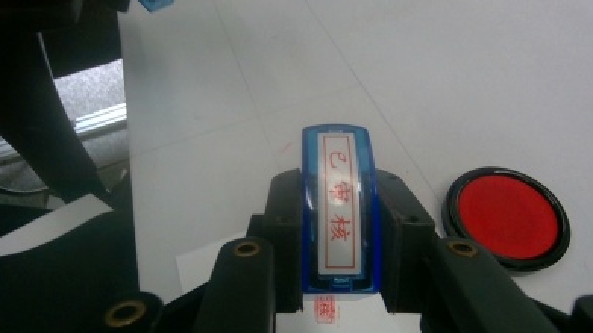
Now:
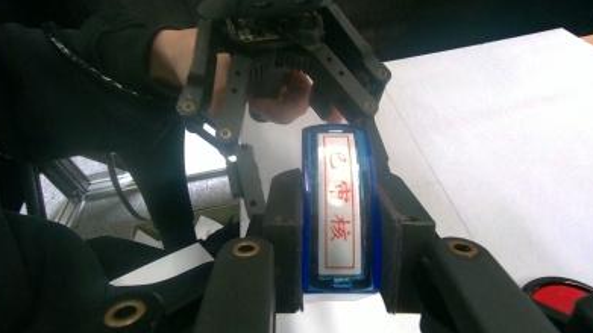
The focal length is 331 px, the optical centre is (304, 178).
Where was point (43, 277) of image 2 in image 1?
out of view
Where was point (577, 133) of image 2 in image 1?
[501, 17]
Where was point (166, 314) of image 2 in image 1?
on the gripper
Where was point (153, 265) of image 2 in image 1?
[29, 229]
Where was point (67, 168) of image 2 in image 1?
out of view
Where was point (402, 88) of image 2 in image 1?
out of view
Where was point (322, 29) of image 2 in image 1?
out of view
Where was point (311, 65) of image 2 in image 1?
out of view
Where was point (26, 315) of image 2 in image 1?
out of view
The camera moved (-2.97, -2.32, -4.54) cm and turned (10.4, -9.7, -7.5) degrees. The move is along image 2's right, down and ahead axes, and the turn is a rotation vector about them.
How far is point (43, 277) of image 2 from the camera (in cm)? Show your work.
In image 1: out of view, so can't triangulate
Depth ≈ 27.7 cm
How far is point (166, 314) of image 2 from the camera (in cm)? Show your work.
In image 1: it moves with the camera, so can't triangulate
Depth ≈ 5.8 cm
